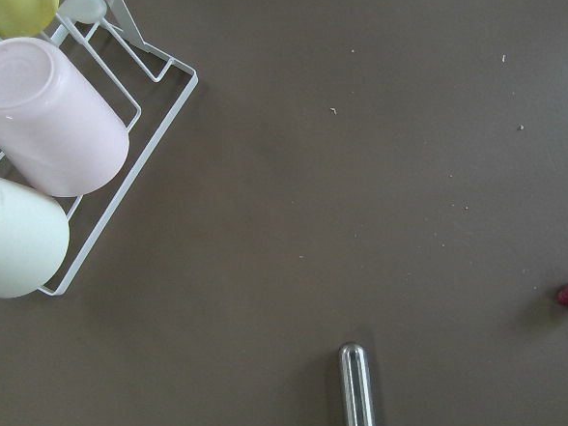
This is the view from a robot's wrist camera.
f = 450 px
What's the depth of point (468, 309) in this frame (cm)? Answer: From where the picture was taken, point (468, 309) is about 39.0 cm away.
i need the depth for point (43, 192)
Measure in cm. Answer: Point (43, 192) appears at a camera distance of 30.3 cm.
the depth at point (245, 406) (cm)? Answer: Measured from the camera, point (245, 406) is 36.8 cm away.
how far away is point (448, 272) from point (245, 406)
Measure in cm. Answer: As the crow flies, point (245, 406) to point (448, 272) is 20.7 cm.
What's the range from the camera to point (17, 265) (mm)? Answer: The depth of point (17, 265) is 272 mm.
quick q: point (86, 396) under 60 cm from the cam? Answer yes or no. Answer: Yes
